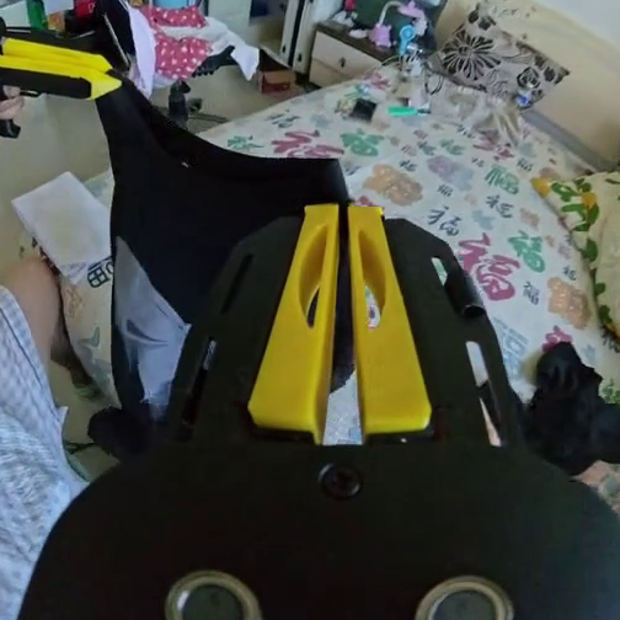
Q1. From the viewpoint of this shot, is the surface at x=570, y=265 under 2 m away?
A1. Yes.

Q2. How far would I have to move to get from the surface at x=246, y=132 to the surface at x=598, y=102 in a straight line? Answer in a sentence.
A2. As the crow flies, the surface at x=246, y=132 to the surface at x=598, y=102 is 2.17 m.

Q3. Quick one: the surface at x=246, y=27 nearer the lens than the surface at x=405, y=62?
A3. No.

Q4. Could you estimate how far the surface at x=48, y=110 is from the camera? Answer in a sentence.
A4. The z-distance from the camera to the surface at x=48, y=110 is 1.96 m.

Q5. Estimate the distance from the camera to the surface at x=359, y=12. Answer in a sentence.
A5. The camera sees the surface at x=359, y=12 at a depth of 1.83 m.

Q6. Estimate the camera's range to the surface at x=246, y=132. Answer in a sentence.
A6. The camera is separated from the surface at x=246, y=132 by 1.21 m.

Q7. I want to know how far the surface at x=598, y=102 is from the camera. Answer in a sentence.
A7. The distance between the lens and the surface at x=598, y=102 is 1.41 m.

